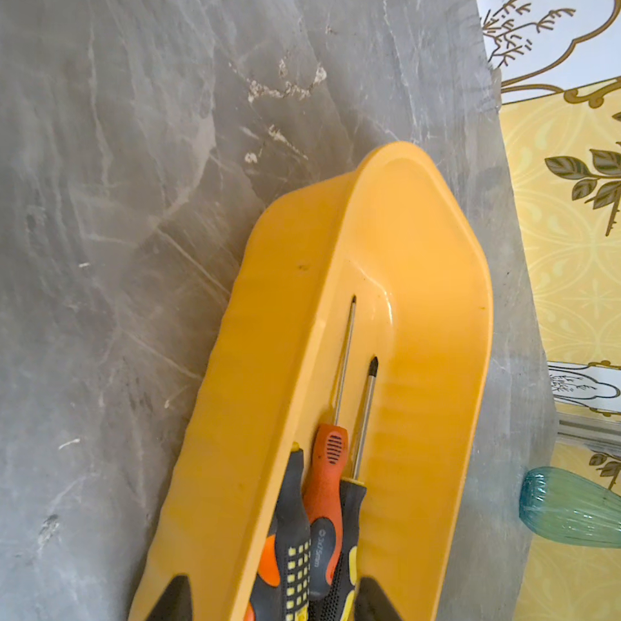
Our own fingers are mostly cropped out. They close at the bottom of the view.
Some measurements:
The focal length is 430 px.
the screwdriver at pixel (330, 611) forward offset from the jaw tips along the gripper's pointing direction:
3.6 inches
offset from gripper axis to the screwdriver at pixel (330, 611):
right 1.4 inches, down 5.4 inches
